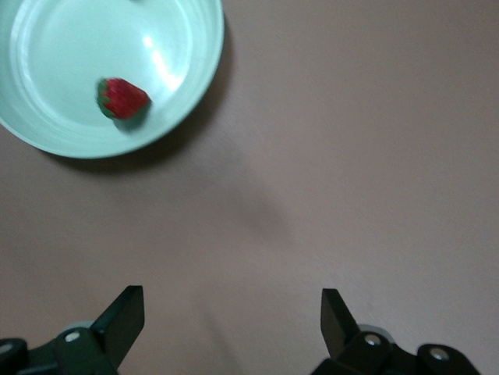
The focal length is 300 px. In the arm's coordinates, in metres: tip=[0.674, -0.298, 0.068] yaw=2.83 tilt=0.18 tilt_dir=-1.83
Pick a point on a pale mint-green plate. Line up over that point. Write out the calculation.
Pale mint-green plate: pixel (61, 44)
Going straight down, the gripper lands at: (240, 279)
Offset right in the image ≈ -0.148 m
Offset up in the image ≈ 0.194 m
Image right, in the arm's axes = (cos(yaw), sin(yaw)) = (cos(2.83), sin(2.83)) = (-0.952, 0.307)
Image up, in the arm's axes = (-sin(yaw), cos(yaw)) = (-0.307, -0.952)
Move = offset right × image right + offset up × image up = -0.148 × (-0.952, 0.307) + 0.194 × (-0.307, -0.952) = (0.081, -0.230) m
Goal = tip + move = (0.674, -0.298) + (0.081, -0.230) = (0.755, -0.528) m
Length of the move = √(0.081² + (-0.230)²) = 0.244 m
Already lined up (within 0.02 m)? 0.244 ≥ 0.02, so no
